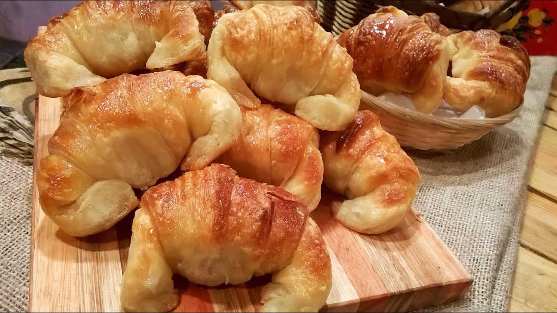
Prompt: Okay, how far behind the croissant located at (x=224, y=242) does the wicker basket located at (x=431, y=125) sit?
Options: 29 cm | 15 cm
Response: 15 cm

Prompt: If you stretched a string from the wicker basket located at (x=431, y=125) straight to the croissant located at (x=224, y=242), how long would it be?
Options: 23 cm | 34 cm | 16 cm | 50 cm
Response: 23 cm

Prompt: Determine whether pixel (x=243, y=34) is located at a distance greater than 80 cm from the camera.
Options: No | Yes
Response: No

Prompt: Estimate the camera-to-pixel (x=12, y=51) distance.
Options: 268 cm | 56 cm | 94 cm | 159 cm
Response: 56 cm

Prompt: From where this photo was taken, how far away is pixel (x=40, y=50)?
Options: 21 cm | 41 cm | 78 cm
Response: 41 cm

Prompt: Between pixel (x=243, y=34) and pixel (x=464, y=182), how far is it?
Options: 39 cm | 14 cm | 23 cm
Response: 23 cm

